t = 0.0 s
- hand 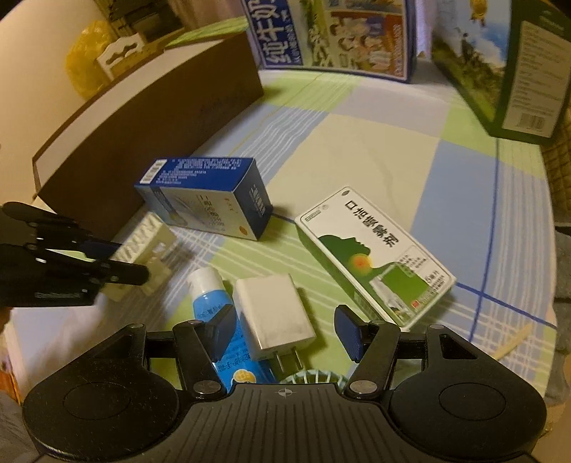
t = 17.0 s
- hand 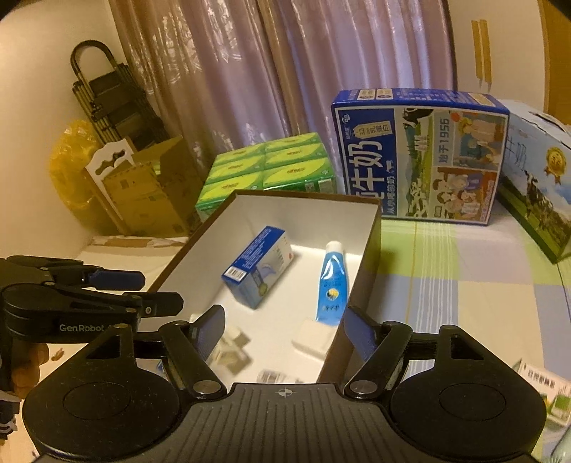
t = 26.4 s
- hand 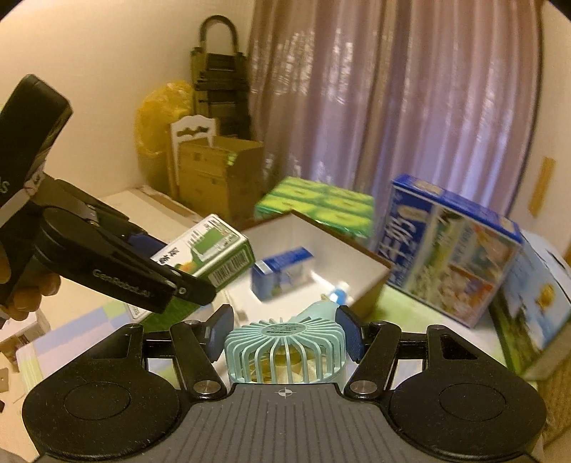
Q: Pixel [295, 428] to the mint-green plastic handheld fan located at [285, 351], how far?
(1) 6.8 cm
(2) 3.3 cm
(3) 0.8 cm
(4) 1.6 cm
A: (1) 6.8 cm
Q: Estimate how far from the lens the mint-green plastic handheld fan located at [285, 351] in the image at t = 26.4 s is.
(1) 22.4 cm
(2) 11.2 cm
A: (2) 11.2 cm
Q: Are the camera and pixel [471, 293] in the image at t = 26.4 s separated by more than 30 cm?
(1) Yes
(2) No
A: (1) Yes
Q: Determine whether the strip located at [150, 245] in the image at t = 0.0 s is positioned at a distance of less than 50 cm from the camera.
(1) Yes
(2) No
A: (1) Yes
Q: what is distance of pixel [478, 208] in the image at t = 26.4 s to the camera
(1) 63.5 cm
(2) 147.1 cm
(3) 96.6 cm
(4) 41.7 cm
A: (4) 41.7 cm
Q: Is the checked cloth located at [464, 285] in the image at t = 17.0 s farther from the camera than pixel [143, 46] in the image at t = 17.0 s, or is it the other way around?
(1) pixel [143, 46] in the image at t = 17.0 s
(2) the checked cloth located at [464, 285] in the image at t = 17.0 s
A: (1) pixel [143, 46] in the image at t = 17.0 s
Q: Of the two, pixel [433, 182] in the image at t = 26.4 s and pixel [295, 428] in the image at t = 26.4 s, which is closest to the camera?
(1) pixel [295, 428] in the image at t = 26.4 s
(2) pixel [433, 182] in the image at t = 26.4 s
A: (1) pixel [295, 428] in the image at t = 26.4 s
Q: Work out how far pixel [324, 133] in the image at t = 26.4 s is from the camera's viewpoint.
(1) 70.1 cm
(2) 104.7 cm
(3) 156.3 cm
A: (3) 156.3 cm
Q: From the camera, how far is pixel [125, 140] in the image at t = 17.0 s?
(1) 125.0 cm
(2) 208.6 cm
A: (1) 125.0 cm
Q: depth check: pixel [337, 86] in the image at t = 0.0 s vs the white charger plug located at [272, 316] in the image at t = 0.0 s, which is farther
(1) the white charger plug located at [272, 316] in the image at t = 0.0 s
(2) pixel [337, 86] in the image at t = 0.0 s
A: (2) pixel [337, 86] in the image at t = 0.0 s
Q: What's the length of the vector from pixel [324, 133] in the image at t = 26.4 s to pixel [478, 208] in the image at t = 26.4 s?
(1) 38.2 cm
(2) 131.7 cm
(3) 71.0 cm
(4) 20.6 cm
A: (2) 131.7 cm
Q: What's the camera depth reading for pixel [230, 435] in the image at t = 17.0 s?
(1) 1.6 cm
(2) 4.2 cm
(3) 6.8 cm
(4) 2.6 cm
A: (2) 4.2 cm
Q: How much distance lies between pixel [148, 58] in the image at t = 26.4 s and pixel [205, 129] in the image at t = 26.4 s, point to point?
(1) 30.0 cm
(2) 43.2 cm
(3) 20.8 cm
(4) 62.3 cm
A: (4) 62.3 cm
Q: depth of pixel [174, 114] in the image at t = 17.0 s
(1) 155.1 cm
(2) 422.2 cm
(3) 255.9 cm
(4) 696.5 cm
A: (1) 155.1 cm
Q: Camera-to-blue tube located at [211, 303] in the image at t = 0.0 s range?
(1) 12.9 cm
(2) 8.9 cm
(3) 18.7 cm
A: (3) 18.7 cm
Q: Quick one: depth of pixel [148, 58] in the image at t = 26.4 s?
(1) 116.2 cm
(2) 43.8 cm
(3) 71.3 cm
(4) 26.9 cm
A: (1) 116.2 cm
